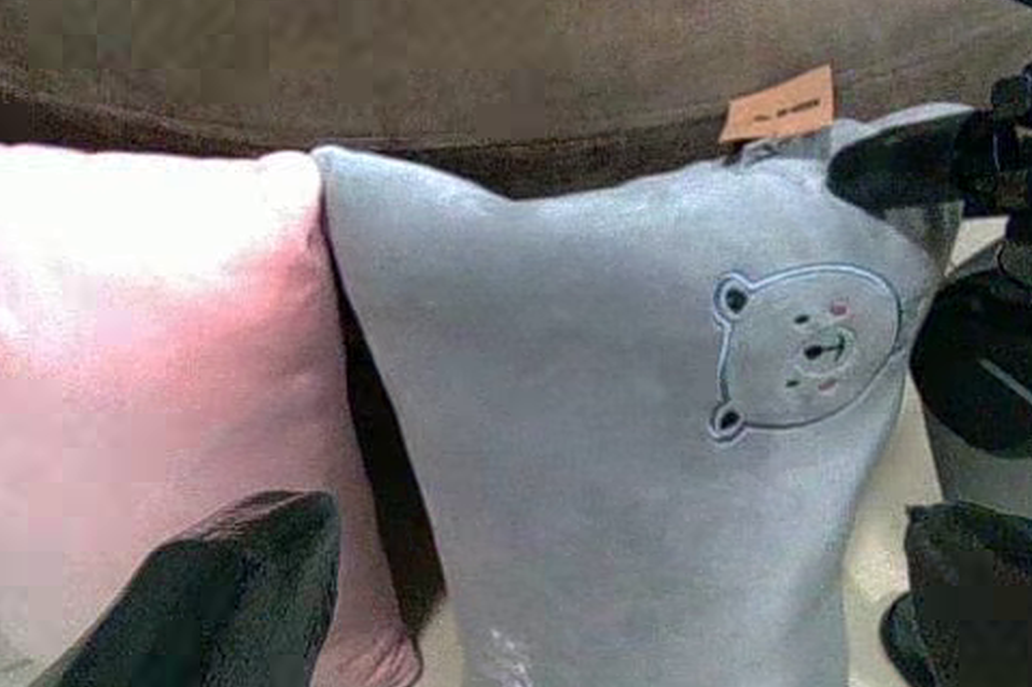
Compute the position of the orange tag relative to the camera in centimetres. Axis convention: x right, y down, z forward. (9.8, -14.1, 35.7)
